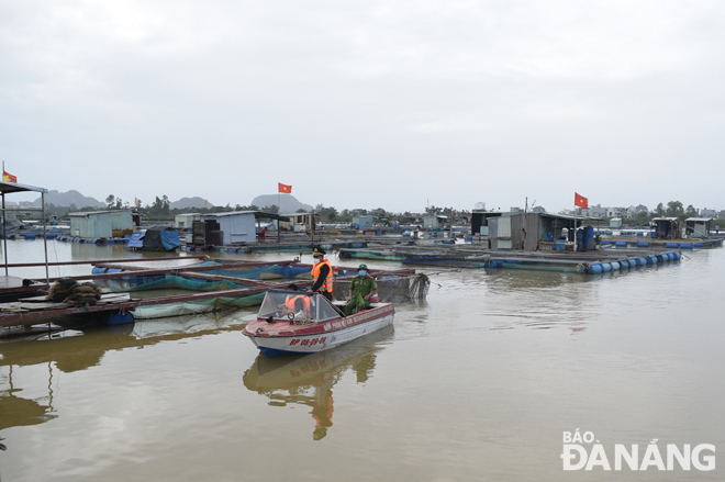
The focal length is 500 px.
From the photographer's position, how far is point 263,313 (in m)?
10.7

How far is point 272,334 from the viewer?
9.58 meters

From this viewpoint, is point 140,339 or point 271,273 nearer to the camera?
point 140,339

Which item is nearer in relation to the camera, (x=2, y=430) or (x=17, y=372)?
(x=2, y=430)

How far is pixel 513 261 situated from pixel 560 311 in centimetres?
1269

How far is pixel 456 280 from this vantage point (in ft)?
77.2

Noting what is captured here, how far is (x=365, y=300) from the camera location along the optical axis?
41.2ft

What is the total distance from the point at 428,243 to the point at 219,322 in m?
34.9

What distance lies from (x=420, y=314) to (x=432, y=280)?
8.25 m

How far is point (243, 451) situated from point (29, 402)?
415cm

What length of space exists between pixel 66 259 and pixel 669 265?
39.0 meters

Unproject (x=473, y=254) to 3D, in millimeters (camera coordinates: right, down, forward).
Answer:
(7200, 851, 32281)

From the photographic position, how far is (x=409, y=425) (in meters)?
7.09

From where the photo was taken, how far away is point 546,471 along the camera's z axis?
19.4ft

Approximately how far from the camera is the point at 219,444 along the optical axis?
654 cm

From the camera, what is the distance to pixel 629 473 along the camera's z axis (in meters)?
5.92

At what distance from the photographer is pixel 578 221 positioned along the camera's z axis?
117ft

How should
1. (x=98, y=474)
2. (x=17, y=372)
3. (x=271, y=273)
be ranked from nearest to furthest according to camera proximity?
1. (x=98, y=474)
2. (x=17, y=372)
3. (x=271, y=273)

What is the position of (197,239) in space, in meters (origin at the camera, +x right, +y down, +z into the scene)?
(-13.31, -0.09, 40.25)

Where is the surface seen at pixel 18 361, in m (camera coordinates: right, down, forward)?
(-7.02, 2.46, 10.19)

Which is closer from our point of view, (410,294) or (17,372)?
(17,372)

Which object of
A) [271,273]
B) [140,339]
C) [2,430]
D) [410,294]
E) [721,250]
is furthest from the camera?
[721,250]

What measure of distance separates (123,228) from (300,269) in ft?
112
